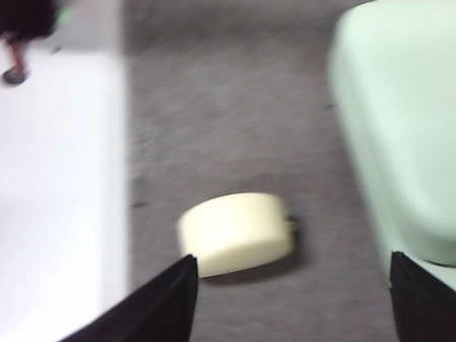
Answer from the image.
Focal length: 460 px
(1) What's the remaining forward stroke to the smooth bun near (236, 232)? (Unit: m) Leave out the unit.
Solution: 0.115
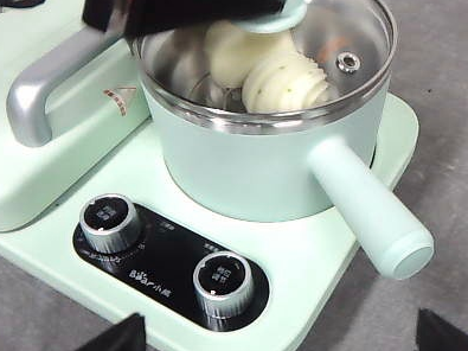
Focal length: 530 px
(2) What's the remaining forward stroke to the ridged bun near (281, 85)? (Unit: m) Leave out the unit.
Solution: 0.227
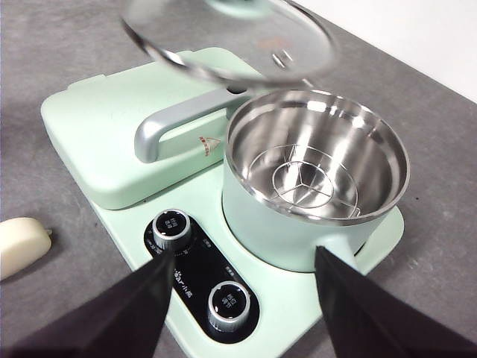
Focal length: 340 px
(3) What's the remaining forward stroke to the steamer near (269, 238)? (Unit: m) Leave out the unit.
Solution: 0.133
